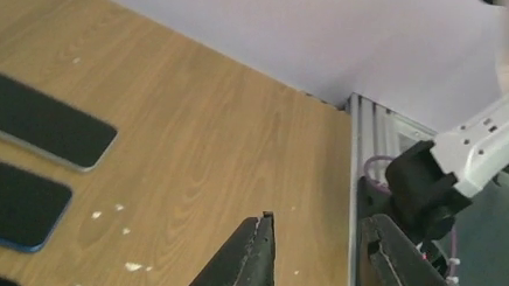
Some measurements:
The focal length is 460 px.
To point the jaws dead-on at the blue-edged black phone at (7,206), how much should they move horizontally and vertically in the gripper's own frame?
The in-plane displacement from the gripper axis to the blue-edged black phone at (7,206) amounts to 26.2 centimetres to the left and 19.2 centimetres down.

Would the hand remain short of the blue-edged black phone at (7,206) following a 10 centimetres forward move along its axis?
Yep.

